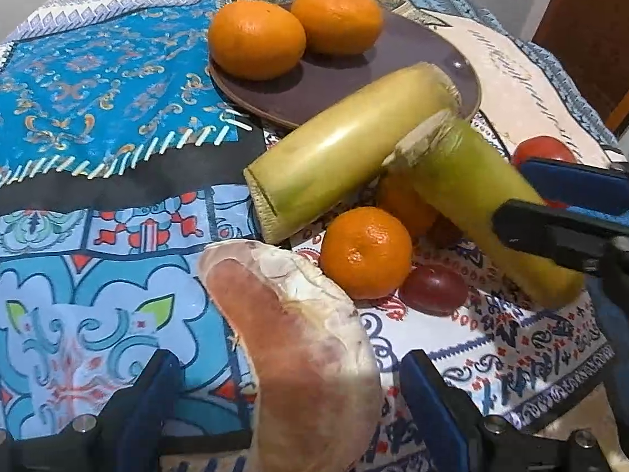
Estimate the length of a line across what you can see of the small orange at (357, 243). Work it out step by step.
Real size ≈ 3.6 cm
Edges: (333, 221), (401, 282)
Size in the image = √((401 − 333)² + (282 − 221)²) = 91 px
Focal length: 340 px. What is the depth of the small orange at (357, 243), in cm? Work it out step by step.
Depth = focal length × real size ÷ size in the image = 340 × 3.6 ÷ 91 = 13.5 cm
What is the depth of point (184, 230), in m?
0.151
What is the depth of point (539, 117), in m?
0.223
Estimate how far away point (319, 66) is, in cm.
21.4
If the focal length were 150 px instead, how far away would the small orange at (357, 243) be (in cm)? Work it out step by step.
Depth = focal length × real size ÷ size in the image = 150 × 3.6 ÷ 91 = 5.9 cm
